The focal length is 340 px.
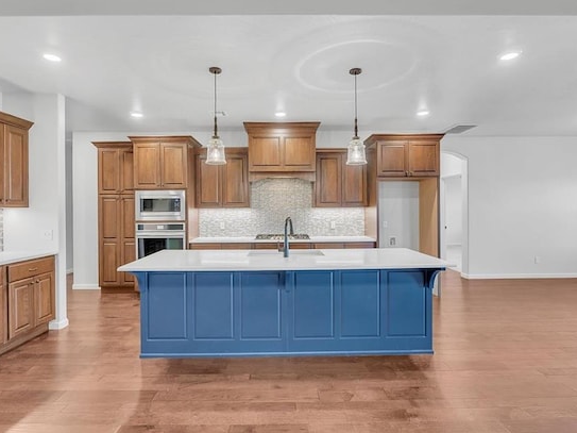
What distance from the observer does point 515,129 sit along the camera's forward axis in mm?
5983

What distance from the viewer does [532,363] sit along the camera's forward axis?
9.90 feet

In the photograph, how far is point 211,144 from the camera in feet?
10.5

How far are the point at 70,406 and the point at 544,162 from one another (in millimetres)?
8063

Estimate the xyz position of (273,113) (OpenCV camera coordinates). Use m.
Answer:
(-0.21, -1.43, 4.77)

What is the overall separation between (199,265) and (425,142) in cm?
416

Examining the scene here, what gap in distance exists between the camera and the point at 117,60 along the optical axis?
303 cm

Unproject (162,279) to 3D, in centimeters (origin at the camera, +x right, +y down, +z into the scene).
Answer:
(-109, 54, 293)

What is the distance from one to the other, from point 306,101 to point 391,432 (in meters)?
3.55

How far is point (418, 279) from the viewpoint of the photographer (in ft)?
10.0

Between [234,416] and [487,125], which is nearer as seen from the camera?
[234,416]

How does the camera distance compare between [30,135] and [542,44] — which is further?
[30,135]

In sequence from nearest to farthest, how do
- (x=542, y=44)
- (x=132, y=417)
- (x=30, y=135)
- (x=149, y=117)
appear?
(x=132, y=417)
(x=542, y=44)
(x=30, y=135)
(x=149, y=117)

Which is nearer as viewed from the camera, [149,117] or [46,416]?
[46,416]

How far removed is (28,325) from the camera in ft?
11.1

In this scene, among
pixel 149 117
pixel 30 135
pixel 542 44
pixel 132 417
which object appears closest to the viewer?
pixel 132 417

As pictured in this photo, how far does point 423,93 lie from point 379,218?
2.32 meters

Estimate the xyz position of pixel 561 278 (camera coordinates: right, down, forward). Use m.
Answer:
(5.16, 1.17, 6.56)

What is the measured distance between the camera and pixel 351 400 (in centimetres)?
243

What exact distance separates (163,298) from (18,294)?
1.56 m

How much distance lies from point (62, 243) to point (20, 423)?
7.40 ft

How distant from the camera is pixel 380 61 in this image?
10.3 ft

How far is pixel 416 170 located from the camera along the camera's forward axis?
536cm
